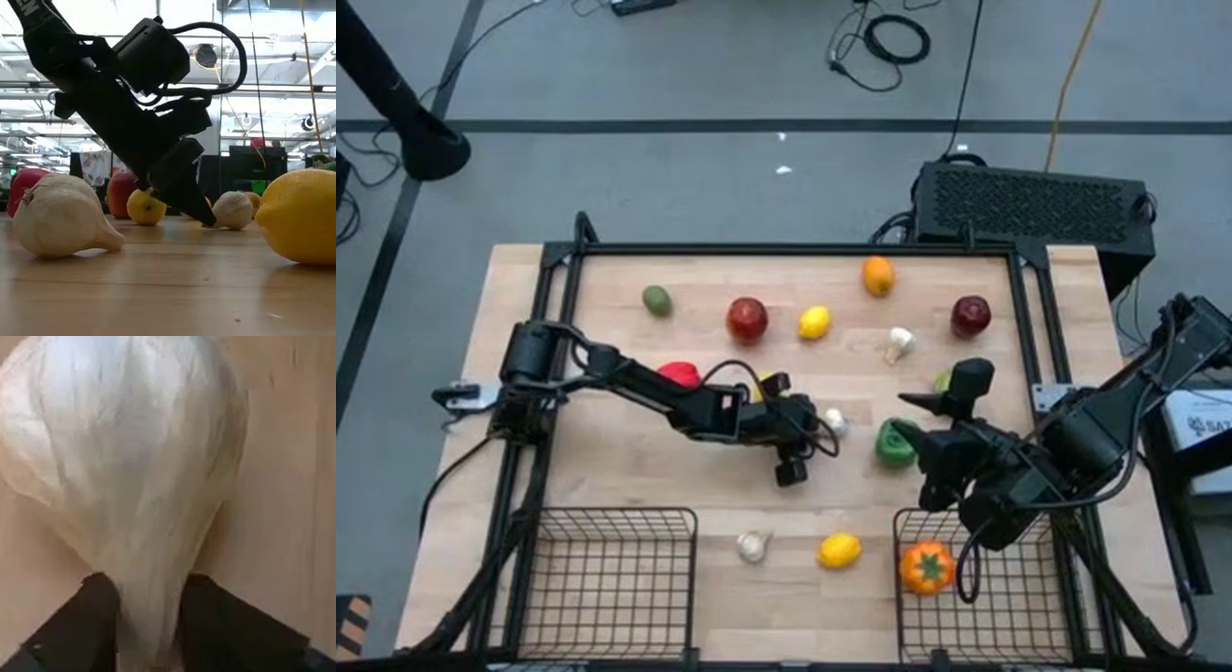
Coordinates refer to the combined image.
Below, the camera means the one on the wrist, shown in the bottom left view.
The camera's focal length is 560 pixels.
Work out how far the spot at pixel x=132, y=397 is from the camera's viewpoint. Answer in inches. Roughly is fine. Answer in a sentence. Its depth is about 4 inches.
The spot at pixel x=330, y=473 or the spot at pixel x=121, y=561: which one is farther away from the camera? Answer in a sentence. My answer is the spot at pixel x=330, y=473.
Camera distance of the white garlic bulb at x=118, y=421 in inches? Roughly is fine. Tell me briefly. 4 inches.
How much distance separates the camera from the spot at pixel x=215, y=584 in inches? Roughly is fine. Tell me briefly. 4 inches or so.
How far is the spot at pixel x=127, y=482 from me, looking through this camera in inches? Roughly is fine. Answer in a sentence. The camera is 4 inches from the spot at pixel x=127, y=482.
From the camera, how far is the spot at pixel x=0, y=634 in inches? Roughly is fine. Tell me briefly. Roughly 4 inches from the viewpoint.
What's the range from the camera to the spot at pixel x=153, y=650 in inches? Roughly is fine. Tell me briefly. 4 inches, roughly.
